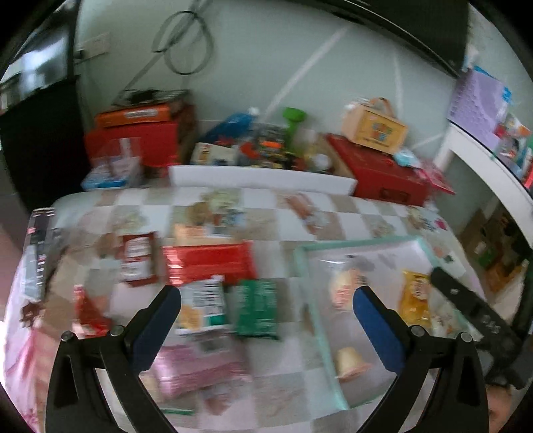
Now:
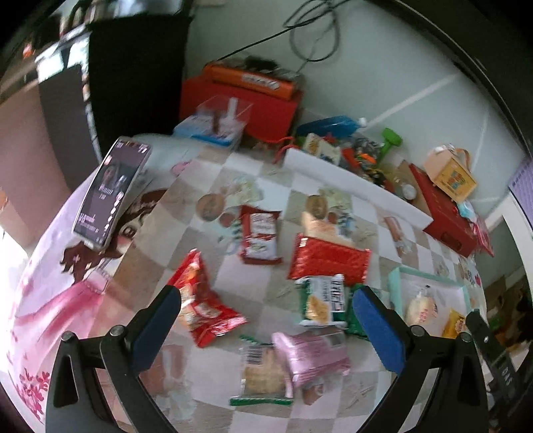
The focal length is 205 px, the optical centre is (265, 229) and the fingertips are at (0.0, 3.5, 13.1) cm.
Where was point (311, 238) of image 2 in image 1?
[179, 247]
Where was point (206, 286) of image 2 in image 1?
[94, 312]
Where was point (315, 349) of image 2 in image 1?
[177, 357]
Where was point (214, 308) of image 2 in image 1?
[95, 328]
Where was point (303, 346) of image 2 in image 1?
[165, 356]
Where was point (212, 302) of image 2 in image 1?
[97, 324]
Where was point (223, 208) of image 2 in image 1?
[113, 243]
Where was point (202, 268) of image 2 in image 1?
[86, 298]
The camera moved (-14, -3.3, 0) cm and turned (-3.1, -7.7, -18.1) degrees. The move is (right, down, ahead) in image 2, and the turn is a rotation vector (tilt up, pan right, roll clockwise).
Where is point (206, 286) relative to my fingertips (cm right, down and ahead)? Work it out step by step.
Match in image 1: (94, 312)
Lens distortion: too large to triangulate
Estimated depth ≈ 19.0 cm
Right of the camera ≈ -5.8 cm
Down from the camera ≈ 5.6 cm
From the fingertips = (right, down, depth) - fingertips = (-5.8, 5.6, 19.0) - (0.0, 3.5, 13.1) = (-5.8, 2.1, 5.9) cm
Between the fingers? no
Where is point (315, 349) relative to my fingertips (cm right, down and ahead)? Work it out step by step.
Match in image 1: (177, 357)
Lens distortion: too large to triangulate
Estimated depth ≈ 16.9 cm
Right of the camera ≈ 4.8 cm
Down from the camera ≈ 11.7 cm
From the fingertips = (right, down, depth) - fingertips = (4.8, 11.7, 16.9) - (0.0, 3.5, 13.1) = (4.8, 8.2, 3.8) cm
Between the fingers? no
